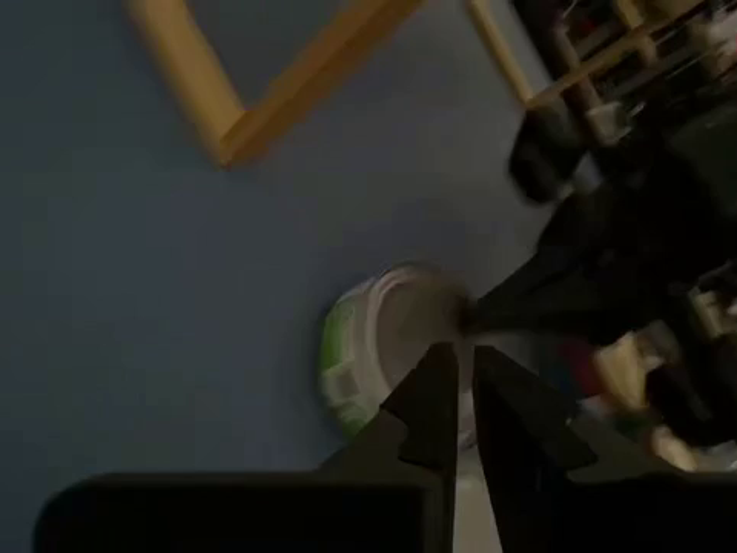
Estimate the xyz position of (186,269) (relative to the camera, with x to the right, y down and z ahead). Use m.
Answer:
(-0.069, -0.003, 0.199)

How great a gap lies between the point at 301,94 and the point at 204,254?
0.073m

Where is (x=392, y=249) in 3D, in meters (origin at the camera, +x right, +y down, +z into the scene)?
(0.014, -0.015, 0.283)

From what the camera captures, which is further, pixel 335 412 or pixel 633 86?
pixel 633 86

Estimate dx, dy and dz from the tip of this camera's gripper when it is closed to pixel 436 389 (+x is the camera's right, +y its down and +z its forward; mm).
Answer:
(-10, -2, -28)

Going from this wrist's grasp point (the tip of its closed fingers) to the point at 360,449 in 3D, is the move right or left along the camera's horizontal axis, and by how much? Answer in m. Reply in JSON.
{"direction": "left", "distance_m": 0.022}

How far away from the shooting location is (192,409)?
7.10 inches

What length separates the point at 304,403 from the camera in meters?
0.210

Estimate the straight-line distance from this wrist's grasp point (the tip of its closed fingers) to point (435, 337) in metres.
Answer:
0.131

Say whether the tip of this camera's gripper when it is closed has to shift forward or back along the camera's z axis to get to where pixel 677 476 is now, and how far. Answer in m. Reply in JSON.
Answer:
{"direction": "back", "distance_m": 0.074}

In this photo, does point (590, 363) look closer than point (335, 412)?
No

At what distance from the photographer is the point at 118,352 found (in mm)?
172

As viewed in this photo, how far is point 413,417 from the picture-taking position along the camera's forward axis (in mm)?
70

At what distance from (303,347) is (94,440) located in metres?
0.084

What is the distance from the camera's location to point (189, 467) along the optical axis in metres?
0.172

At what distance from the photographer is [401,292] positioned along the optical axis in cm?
23.2

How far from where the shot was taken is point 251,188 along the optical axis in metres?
0.234

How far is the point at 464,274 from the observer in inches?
12.70

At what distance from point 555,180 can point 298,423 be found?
18.8 cm

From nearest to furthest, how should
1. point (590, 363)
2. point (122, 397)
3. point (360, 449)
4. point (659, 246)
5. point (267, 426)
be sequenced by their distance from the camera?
1. point (360, 449)
2. point (122, 397)
3. point (267, 426)
4. point (659, 246)
5. point (590, 363)

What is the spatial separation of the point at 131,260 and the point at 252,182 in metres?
0.070

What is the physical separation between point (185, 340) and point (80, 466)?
0.050 meters

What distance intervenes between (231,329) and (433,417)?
5.71 inches

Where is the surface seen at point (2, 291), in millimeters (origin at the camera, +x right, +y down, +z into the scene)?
(-108, 4, 158)

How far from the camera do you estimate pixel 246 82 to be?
25.5 centimetres

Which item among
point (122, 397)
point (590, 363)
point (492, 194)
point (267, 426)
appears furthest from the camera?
point (492, 194)
